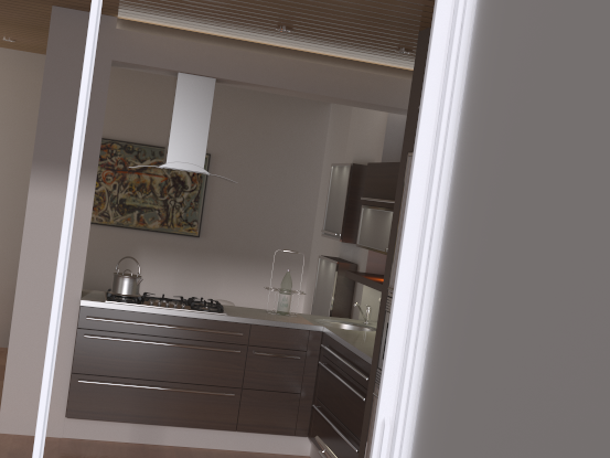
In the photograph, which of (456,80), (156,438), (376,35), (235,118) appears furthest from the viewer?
(235,118)

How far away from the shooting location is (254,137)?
30.8ft

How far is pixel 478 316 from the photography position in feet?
10.3

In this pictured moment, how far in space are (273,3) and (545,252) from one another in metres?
2.43

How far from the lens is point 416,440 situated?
313cm

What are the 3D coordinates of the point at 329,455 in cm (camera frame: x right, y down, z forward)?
(11, 99, 425)

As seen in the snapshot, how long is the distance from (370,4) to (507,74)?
1.74 meters

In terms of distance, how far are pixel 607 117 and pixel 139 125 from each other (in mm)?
6504

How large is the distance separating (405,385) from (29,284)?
145 inches

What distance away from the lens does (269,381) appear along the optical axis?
21.2 ft

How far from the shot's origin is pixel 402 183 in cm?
518

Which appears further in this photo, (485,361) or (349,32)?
(349,32)

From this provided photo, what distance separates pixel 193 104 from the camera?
642 cm

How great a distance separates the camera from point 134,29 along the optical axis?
20.5 ft

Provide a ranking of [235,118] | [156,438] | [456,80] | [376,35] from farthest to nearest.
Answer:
1. [235,118]
2. [156,438]
3. [376,35]
4. [456,80]

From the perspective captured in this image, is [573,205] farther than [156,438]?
No

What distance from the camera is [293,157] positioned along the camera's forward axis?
31.2 feet

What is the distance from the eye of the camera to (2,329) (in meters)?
9.01

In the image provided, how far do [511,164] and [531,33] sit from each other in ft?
1.39

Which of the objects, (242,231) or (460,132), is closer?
(460,132)

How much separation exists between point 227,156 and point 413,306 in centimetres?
638

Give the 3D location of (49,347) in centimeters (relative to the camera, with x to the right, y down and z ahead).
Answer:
(-75, 35, 289)

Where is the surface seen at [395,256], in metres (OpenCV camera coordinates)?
(0.48, 0.15, 5.15)
